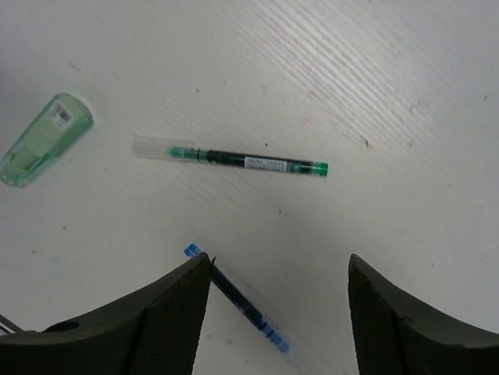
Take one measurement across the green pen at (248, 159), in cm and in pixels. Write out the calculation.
Real size ≈ 14.3 cm
Edge pixels: (133, 145), (327, 169)
Apparent size = √((327 − 133)² + (169 − 145)²) = 195 px
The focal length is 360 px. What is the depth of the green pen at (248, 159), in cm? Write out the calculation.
Distance from the camera = focal length × real size / apparent size = 360 × 14.3 / 195 = 26.4 cm
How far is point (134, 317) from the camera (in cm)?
8.3
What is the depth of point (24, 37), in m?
0.254
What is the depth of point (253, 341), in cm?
29.3
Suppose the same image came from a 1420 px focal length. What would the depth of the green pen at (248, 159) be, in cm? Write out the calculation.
Distance from the camera = focal length × real size / apparent size = 1420 × 14.3 / 195 = 104.1 cm
